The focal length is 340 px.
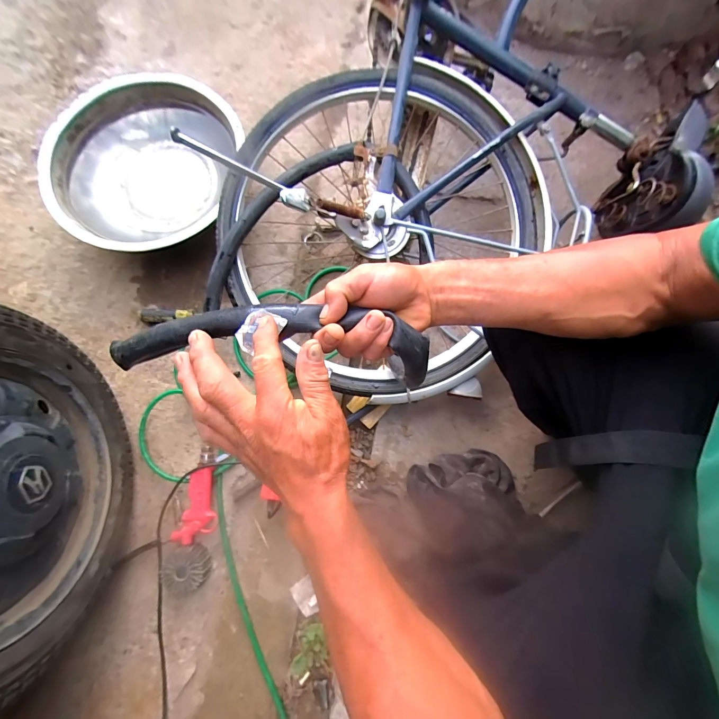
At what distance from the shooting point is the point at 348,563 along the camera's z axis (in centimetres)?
24.4

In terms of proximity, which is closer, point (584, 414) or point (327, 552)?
point (327, 552)

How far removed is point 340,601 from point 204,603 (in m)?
0.495

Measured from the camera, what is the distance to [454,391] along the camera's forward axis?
0.604 m

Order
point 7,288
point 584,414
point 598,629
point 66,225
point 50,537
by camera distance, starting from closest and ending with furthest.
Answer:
point 598,629 < point 584,414 < point 50,537 < point 66,225 < point 7,288

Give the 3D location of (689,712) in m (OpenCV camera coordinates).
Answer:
(0.242, 0.258, 0.251)

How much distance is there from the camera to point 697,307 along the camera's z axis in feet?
0.993

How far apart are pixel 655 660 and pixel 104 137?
1.119 m

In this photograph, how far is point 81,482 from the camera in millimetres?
509

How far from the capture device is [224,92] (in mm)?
812

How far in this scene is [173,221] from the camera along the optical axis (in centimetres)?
69.7

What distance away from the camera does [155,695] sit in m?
0.551

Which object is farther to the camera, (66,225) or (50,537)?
(66,225)

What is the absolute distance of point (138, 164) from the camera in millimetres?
723

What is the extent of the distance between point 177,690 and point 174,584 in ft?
0.552

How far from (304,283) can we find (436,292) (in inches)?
17.37

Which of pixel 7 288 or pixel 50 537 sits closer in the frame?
pixel 50 537

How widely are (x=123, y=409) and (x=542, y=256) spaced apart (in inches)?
28.47

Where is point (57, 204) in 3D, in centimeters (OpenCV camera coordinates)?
(-55.3, -28.4, 62.6)

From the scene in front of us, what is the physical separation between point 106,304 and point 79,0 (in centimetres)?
85.2

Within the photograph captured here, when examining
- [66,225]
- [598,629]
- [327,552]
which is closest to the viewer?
[327,552]

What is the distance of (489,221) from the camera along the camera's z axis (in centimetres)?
76.1

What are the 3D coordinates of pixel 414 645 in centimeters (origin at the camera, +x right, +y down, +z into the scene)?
(3.8, 19.8, 23.6)
